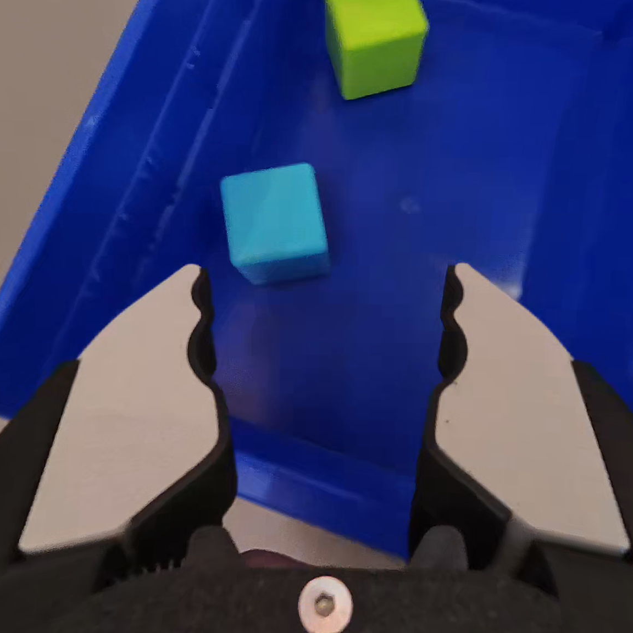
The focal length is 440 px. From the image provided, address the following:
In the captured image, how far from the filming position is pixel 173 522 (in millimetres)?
68

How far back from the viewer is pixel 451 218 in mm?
226

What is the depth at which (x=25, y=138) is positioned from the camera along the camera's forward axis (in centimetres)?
25.6

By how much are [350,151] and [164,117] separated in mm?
105

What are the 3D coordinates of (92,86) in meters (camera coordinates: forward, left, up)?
(0.258, 0.130, 0.136)

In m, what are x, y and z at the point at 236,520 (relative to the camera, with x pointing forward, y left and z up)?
(0.215, 0.037, -0.095)

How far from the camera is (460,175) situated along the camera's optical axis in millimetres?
229

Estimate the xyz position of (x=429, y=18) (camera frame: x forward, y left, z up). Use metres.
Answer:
(0.245, -0.066, 0.173)

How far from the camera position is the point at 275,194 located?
0.623ft

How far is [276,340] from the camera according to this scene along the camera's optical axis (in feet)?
0.732

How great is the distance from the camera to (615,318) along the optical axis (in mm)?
179

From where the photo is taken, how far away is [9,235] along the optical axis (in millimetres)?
247

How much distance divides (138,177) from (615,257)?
0.202m

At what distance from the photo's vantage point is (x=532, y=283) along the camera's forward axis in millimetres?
218
